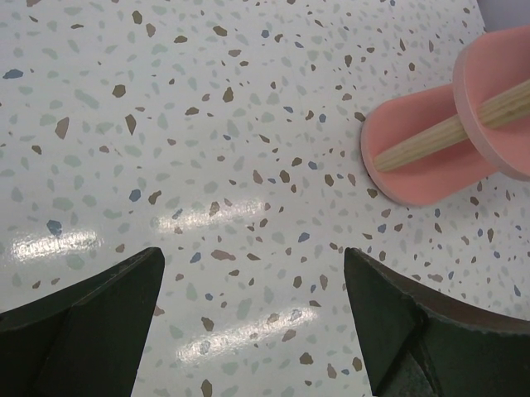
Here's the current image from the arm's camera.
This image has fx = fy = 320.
how far forward must the claw go to be level with the wooden post at (439,136)

22.4 cm

Quick one: lateral offset from the jaws to the wooden post at (439,136)?

right 20.8 cm

